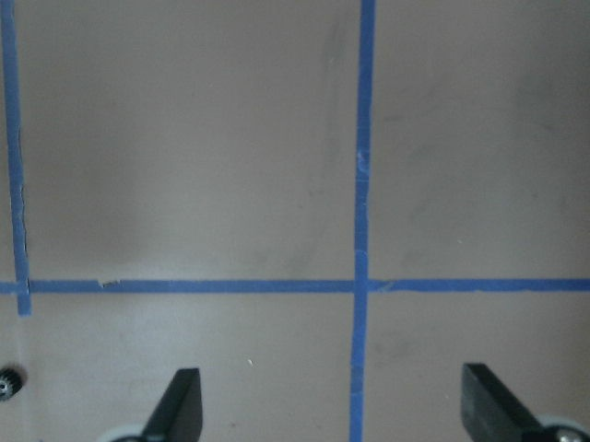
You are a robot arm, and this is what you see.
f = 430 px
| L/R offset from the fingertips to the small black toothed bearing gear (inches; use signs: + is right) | -8.8 |
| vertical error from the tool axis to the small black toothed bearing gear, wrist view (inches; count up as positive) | -3.1 |
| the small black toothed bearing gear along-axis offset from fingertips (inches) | 5.7 |
